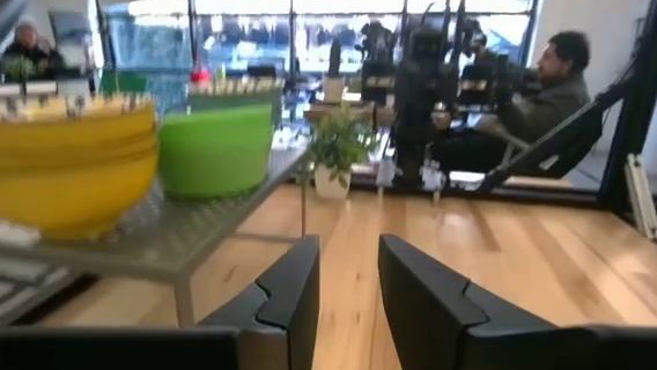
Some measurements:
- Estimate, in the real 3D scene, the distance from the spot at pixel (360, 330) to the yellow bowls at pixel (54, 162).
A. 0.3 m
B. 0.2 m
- A
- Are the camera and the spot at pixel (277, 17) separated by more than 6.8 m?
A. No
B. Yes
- A
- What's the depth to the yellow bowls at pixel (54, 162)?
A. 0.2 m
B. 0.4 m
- A
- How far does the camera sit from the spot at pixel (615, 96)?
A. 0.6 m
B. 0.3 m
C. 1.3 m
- A
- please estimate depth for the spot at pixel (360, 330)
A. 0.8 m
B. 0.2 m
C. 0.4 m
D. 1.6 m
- C
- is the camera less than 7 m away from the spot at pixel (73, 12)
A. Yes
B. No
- A
